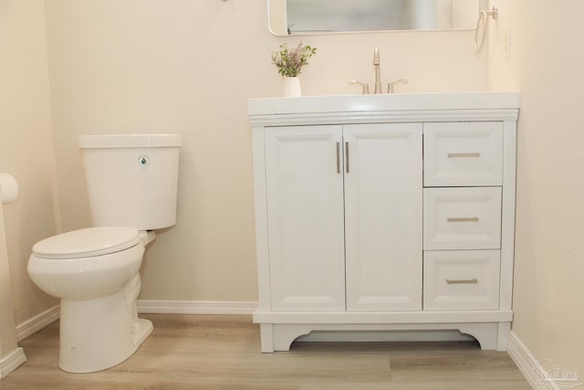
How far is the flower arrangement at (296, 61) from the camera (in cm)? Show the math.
Endpoints: (272, 53), (315, 53)
True span ~ 18.0 cm
Span in pixels = 315 - 272 = 43 px
Focal length ~ 470 px
Depth = focal length * true span / span in pixels = 470 * 18.0 / 43 = 196.7 cm
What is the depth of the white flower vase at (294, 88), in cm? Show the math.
Endpoints: (292, 76), (292, 97)
True span ~ 8.5 cm
Span in pixels = 97 - 76 = 21 px
Depth = focal length * true span / span in pixels = 470 * 8.5 / 21 = 190.2 cm
